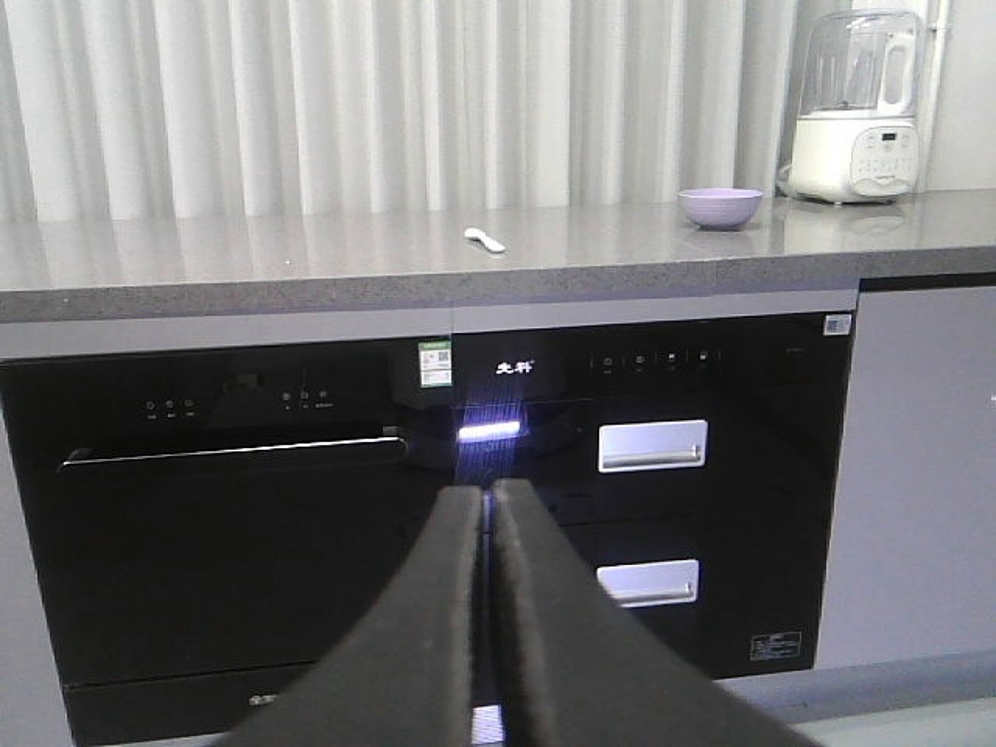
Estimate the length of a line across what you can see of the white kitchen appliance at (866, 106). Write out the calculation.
Real span ≈ 22.9 cm
Edges: (801, 99), (914, 112)
Apparent span = √((914 - 801)² + (112 - 99)²) = 114 px
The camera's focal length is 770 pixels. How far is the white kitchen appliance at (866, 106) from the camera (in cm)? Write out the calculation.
Distance = focal length × real span / apparent span = 770 × 22.9 / 114 = 154.7 cm
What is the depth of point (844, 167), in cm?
150.0
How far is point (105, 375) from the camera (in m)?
1.005
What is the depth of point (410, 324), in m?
1.045
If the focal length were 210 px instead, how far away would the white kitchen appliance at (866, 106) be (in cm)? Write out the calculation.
Distance = focal length × real span / apparent span = 210 × 22.9 / 114 = 42.2 cm
